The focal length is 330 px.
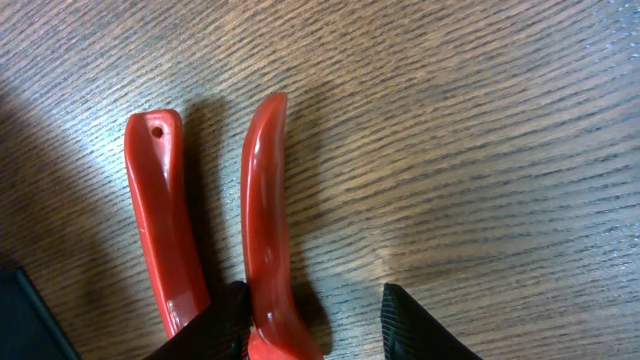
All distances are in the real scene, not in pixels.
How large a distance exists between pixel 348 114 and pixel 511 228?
0.057 m

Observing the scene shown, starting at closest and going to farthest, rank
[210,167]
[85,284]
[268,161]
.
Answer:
[268,161]
[210,167]
[85,284]

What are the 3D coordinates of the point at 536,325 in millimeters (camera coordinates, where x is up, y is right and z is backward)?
(-45, 67, -98)

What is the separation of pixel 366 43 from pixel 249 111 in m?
0.040

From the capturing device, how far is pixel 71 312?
0.437ft

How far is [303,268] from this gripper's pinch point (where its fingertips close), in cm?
1.5

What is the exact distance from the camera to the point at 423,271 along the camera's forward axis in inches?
3.97

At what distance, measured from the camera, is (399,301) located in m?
0.079

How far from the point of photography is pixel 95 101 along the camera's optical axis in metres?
0.109

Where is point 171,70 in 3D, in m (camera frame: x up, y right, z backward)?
(0.034, -0.046, -0.101)

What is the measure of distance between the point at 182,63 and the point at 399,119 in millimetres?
68

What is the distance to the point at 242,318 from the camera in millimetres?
85

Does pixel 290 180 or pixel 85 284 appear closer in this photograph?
pixel 290 180

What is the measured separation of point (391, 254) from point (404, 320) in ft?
0.103

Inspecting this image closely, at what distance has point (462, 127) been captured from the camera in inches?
3.51

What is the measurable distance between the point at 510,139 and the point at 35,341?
18.4 centimetres

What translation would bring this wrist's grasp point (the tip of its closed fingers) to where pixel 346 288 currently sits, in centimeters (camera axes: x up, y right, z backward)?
(-0.1, 1.0, -1.2)

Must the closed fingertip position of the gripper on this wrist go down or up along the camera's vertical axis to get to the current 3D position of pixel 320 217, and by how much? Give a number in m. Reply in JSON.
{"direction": "up", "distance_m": 0.023}

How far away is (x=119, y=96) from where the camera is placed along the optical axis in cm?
10.7

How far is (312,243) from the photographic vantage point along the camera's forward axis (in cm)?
10.6

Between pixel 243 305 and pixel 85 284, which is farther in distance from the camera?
pixel 85 284

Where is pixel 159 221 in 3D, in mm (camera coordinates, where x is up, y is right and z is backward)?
(-12, -46, -93)

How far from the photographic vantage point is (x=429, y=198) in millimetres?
95

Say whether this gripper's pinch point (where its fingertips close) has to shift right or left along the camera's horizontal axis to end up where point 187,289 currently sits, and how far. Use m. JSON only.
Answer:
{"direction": "left", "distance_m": 0.039}

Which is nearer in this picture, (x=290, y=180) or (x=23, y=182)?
(x=290, y=180)

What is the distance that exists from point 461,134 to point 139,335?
5.52 inches

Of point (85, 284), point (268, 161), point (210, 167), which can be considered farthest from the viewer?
point (85, 284)
